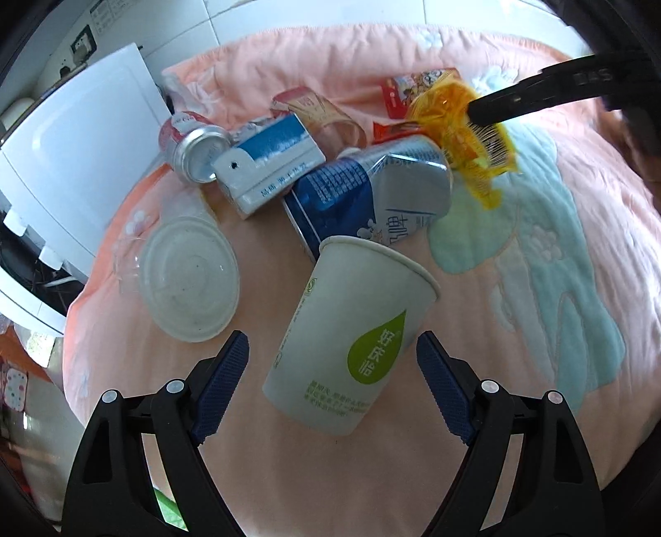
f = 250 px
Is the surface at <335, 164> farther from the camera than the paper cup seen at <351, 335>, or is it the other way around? The surface at <335, 164> sits farther back.
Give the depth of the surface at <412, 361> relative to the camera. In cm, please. The depth is 16.1 cm.
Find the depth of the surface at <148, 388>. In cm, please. Its depth is about 17.1 cm.
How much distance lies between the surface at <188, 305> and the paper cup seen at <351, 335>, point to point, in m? Somewhere around 0.161 m.
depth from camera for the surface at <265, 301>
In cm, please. The depth is 20.5 cm.
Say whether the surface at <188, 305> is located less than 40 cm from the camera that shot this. yep
